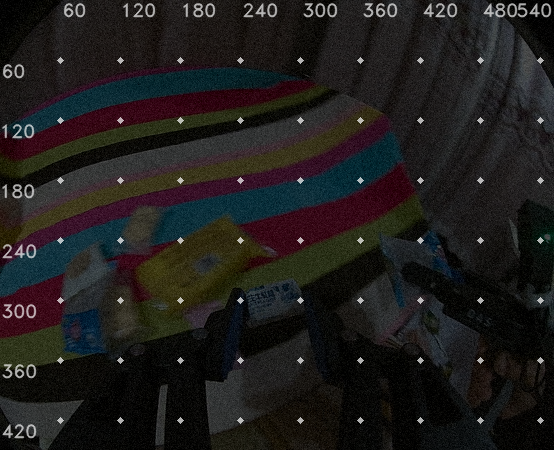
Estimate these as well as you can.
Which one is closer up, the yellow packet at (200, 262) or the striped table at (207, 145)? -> yellow packet
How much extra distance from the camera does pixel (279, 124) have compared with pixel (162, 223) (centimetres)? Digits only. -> 17.6
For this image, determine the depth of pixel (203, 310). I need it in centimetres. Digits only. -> 18.2
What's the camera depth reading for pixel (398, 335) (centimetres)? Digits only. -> 21.1
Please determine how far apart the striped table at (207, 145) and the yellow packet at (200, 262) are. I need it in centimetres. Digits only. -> 28.6
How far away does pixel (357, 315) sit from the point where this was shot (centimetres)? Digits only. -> 22.1
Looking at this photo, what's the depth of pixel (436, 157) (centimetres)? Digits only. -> 94.0
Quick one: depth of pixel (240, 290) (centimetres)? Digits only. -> 11.1
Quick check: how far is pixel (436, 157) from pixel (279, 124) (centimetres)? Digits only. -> 113.7
